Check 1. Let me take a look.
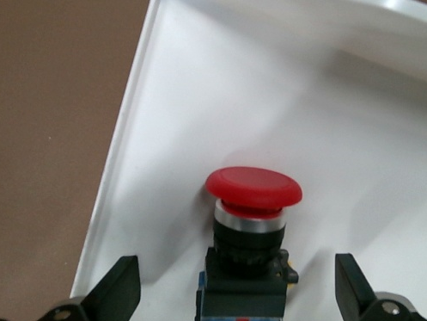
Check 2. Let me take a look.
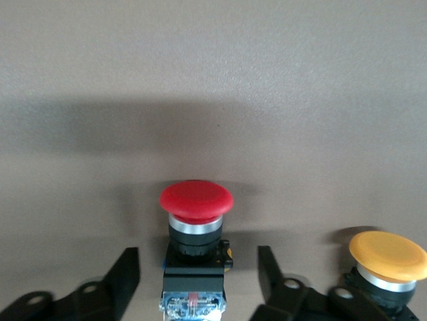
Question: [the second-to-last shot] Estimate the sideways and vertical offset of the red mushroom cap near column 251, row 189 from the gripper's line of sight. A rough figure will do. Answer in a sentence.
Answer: That's 8 millimeters to the right and 43 millimeters up.

